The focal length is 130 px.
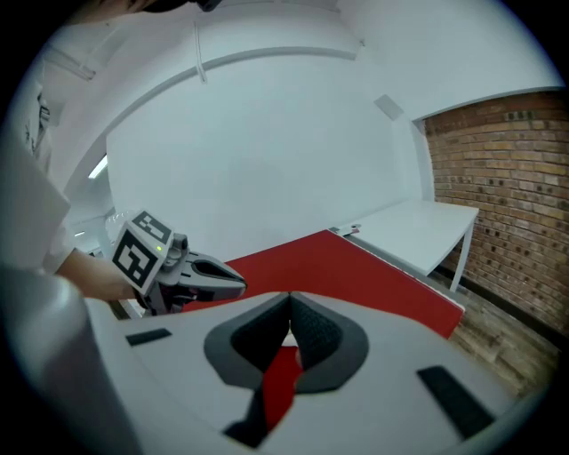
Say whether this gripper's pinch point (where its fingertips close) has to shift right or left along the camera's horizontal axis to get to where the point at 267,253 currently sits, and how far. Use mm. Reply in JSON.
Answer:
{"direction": "left", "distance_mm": 113}

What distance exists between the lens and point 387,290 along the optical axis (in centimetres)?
31.9

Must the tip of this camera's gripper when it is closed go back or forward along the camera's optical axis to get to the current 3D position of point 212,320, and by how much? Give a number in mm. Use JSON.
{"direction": "back", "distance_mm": 51}

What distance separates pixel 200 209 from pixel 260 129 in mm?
626

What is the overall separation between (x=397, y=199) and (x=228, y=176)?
1343mm

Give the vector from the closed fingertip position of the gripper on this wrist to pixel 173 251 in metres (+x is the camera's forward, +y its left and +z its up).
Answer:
(0.052, 0.155, 0.015)

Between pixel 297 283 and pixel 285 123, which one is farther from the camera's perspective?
pixel 285 123

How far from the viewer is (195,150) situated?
0.687 meters

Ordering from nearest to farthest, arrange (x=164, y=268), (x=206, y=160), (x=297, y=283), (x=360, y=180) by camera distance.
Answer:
1. (x=164, y=268)
2. (x=297, y=283)
3. (x=206, y=160)
4. (x=360, y=180)

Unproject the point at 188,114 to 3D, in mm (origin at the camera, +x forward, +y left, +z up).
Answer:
(622, 648, 737)

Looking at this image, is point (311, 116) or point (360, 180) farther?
point (360, 180)

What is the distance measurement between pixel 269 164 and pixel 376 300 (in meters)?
0.827

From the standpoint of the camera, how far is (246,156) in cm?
74.8

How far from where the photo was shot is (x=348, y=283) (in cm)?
40.8

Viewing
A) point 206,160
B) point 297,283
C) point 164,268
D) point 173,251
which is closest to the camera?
point 164,268

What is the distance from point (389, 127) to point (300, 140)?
84.9cm

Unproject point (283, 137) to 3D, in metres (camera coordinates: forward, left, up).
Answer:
(0.753, 0.020, 0.548)

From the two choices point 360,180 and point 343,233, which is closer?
point 343,233

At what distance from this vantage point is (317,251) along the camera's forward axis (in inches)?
26.20

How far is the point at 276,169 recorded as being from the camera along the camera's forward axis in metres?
0.790

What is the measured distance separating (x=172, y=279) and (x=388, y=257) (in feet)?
2.053

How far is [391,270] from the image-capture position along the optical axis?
377 mm

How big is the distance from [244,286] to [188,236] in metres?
0.843

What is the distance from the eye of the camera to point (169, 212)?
0.735 m

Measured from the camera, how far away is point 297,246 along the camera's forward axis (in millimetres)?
793

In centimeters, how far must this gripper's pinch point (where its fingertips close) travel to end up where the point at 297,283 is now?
42.4

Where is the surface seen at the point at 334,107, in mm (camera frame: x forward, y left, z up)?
(747, -344, 843)
